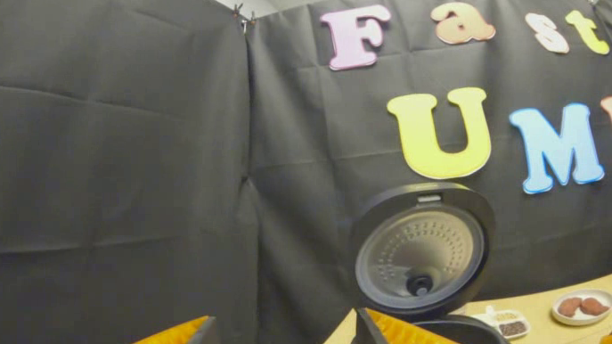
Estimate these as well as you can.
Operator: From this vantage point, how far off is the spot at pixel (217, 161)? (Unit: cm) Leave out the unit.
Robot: 96.0
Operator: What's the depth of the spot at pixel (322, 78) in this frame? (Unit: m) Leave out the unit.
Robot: 1.067
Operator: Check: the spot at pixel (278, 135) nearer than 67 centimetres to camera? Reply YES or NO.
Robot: NO.
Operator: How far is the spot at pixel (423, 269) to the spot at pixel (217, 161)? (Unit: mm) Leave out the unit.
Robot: 780
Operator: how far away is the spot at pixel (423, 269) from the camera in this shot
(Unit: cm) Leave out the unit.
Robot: 39.9
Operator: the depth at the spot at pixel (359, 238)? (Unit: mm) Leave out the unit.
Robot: 400
